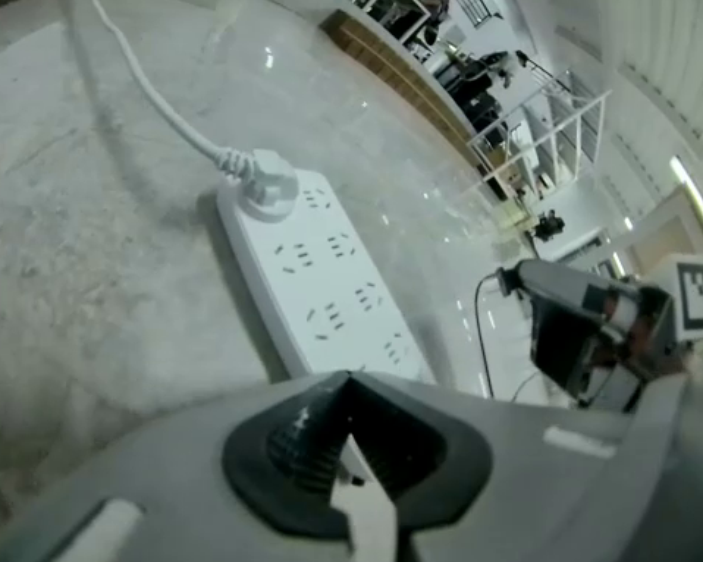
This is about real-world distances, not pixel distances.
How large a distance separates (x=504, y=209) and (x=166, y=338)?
11.582ft

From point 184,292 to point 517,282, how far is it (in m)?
0.252

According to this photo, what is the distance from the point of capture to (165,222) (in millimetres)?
105

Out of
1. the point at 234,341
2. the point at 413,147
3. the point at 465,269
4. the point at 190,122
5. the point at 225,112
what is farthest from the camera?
the point at 413,147

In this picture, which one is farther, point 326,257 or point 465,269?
point 465,269

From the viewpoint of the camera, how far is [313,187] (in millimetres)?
167

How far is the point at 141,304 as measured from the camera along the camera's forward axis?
3.37 inches

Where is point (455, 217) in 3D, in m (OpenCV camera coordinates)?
(0.262, -0.155, 0.514)

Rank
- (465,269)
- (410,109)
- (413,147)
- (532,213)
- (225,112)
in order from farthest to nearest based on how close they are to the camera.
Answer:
(532,213)
(410,109)
(413,147)
(465,269)
(225,112)

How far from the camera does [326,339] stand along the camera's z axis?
12.7cm

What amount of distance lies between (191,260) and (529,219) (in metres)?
4.211

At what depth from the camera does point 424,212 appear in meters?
0.382

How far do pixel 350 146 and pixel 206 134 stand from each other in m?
0.218

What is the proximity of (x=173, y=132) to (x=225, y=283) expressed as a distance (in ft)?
0.455

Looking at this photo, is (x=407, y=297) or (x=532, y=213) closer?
(x=407, y=297)

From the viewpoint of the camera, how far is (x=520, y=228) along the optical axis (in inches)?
122.55

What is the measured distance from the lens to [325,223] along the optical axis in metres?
0.160

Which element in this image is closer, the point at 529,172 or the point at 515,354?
the point at 515,354

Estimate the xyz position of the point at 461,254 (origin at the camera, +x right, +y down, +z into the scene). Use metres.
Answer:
(0.225, -0.052, 0.425)

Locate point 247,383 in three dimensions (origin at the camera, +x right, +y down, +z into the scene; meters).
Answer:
(-0.056, 0.057, 0.109)

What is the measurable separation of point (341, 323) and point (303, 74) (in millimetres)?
495

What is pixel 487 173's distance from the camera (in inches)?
88.11

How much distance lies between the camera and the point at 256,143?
179 mm
